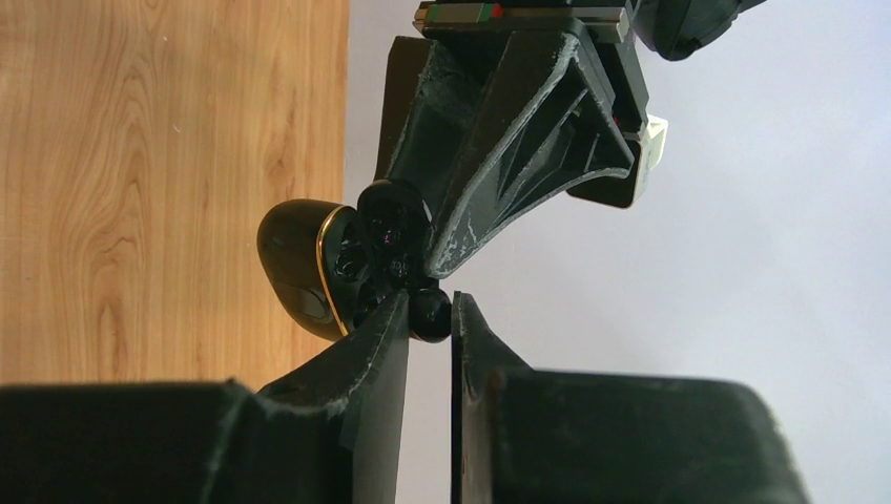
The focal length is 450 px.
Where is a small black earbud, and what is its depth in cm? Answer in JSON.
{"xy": [430, 312], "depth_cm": 13.6}
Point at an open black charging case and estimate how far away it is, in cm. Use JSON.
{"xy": [305, 263], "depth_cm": 12.7}
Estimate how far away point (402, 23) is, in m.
0.616
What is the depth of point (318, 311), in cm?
13.6
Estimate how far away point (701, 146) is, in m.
0.531
